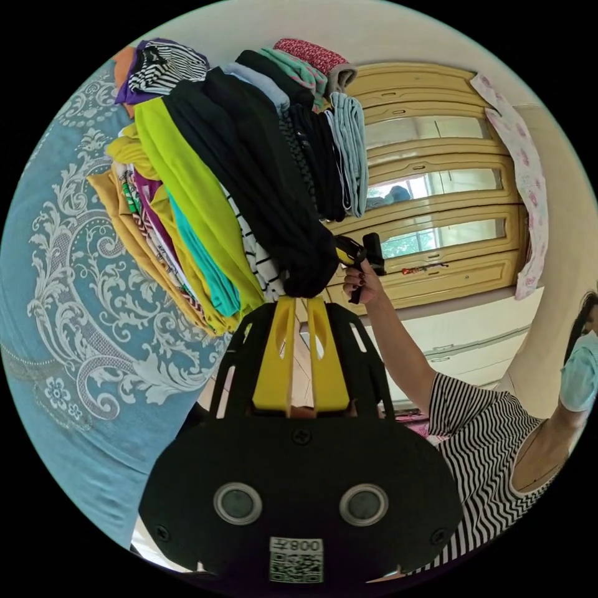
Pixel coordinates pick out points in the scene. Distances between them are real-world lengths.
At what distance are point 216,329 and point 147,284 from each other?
19.7cm

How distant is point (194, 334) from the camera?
397mm

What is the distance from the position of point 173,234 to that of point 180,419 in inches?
16.96

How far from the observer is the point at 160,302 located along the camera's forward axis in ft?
1.077

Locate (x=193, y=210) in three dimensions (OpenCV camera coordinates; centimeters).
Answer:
(-19.4, -16.9, 25.7)

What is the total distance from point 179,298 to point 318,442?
42.5 centimetres

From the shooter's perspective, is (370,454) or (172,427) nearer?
(370,454)

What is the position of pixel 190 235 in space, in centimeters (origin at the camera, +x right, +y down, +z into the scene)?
(-21.7, -13.5, 29.2)

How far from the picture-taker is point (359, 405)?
60mm

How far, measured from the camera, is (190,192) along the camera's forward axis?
0.230 m

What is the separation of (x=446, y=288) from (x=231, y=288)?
1.968 m

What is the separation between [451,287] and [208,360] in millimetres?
2101

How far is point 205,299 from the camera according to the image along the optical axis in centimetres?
35.6

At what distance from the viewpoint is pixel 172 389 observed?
0.314 meters

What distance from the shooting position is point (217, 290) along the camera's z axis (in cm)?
34.4

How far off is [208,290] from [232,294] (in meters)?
0.056

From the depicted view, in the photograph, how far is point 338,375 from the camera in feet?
0.238

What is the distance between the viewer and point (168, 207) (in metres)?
0.260

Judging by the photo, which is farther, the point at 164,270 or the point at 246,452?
the point at 164,270

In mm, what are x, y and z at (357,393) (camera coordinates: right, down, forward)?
(24, 37, 65)

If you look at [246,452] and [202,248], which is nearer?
[246,452]
